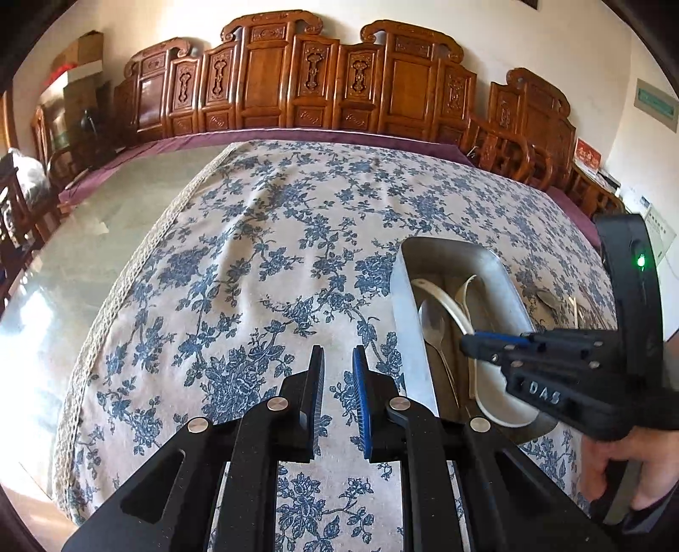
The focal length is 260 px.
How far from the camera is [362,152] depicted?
0.564 m

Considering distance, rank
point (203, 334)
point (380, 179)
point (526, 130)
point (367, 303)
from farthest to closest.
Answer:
point (526, 130), point (380, 179), point (367, 303), point (203, 334)

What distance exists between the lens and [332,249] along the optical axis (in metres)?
0.314

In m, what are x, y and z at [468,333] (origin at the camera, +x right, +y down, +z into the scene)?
(0.110, 0.037, 0.200)

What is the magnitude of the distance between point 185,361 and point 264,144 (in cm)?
55.5

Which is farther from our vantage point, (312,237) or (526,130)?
(526,130)

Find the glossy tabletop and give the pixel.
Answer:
(85, 254)

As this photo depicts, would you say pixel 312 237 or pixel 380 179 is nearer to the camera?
pixel 312 237

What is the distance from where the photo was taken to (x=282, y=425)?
2.78 inches

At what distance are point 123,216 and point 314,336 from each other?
0.429 meters

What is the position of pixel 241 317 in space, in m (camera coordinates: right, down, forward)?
(-0.093, 0.027, 0.238)

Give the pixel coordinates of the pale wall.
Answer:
(530, 38)

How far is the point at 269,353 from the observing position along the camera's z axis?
0.216 m

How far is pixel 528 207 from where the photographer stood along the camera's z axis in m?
0.507

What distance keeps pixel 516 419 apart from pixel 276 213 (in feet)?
1.226

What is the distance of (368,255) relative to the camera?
31.3cm

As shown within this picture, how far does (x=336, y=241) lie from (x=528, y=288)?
28.4 cm

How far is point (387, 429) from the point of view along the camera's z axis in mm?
70

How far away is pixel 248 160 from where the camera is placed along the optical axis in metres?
0.469
